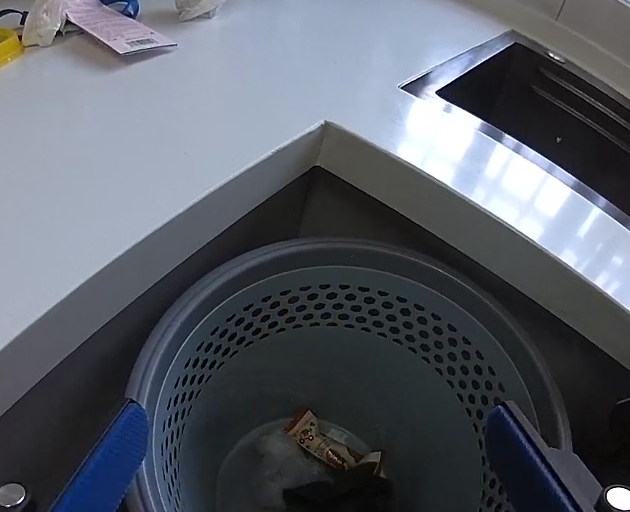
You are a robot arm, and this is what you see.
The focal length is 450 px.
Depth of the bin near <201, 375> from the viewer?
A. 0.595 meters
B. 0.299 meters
B
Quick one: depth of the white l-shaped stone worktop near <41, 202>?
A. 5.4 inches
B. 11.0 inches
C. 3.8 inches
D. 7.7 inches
D
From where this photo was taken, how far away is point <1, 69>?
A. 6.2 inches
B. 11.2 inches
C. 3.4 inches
B
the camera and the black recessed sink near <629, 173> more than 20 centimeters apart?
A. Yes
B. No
A
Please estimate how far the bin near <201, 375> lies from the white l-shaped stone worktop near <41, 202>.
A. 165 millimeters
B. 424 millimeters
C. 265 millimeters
A
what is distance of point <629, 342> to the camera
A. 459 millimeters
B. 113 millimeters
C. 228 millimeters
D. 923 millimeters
C
